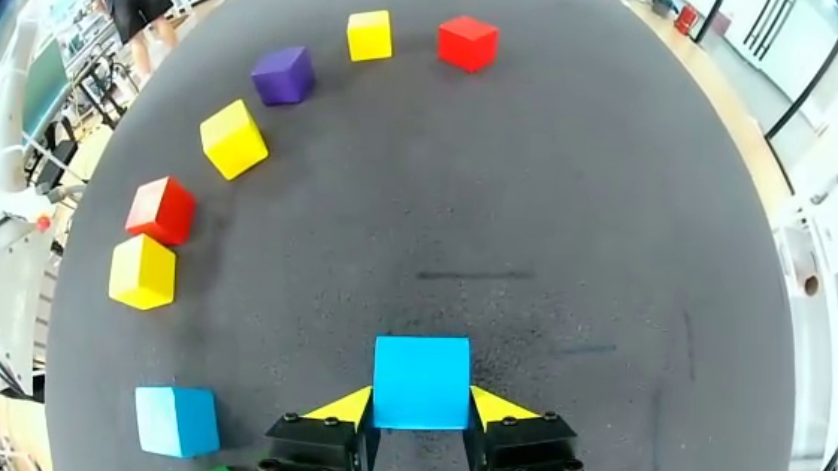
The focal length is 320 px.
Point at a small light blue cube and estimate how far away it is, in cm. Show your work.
Position in the image: (420, 373)
Opposite edges: (374, 383), (468, 383)
Apparent size = 468 − 374 = 94 px
True size ≈ 2.9 cm
Distance = focal length × true size / apparent size = 320 × 2.9 / 94 = 9.9 cm
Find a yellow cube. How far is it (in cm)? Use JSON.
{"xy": [232, 138], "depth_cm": 13.5}
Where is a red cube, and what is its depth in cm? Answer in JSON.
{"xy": [468, 41], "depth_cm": 16.5}
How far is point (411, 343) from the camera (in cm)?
9.8
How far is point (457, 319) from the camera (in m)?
0.13
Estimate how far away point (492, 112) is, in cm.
17.4
